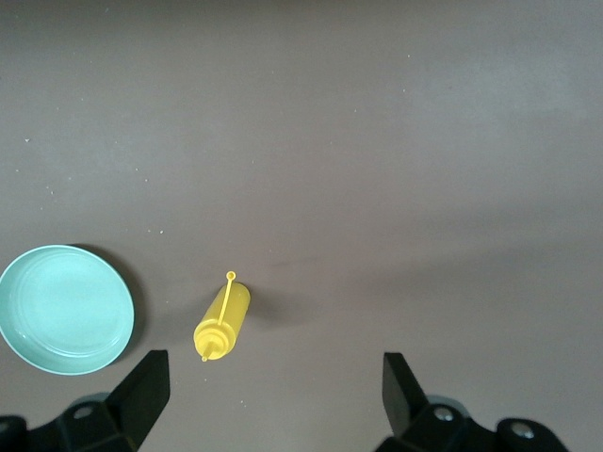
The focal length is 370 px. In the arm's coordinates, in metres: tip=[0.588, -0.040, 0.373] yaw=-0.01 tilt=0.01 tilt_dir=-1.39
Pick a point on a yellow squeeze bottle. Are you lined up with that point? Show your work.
Yellow squeeze bottle: at (217, 333)
Spot straight below the gripper: (293, 236)
Gap right in the image ≈ -0.082 m
Gap up in the image ≈ -0.085 m
Image right, in the arm's axes = (cos(yaw), sin(yaw)) = (cos(-0.01), sin(-0.01)) = (1.000, -0.010)
Image up, in the arm's axes = (-sin(yaw), cos(yaw)) = (0.010, 1.000)
Move = gap right × image right + gap up × image up = -0.082 × (1.000, -0.010) + (-0.085) × (0.010, 1.000) = (-0.083, -0.084) m
Goal = tip + move = (0.588, -0.040) + (-0.083, -0.084) = (0.505, -0.124) m
Length of the move = √((-0.083)² + (-0.084)²) = 0.118 m
Lined up (within 0.02 m)? 0.118 ≥ 0.02, so no
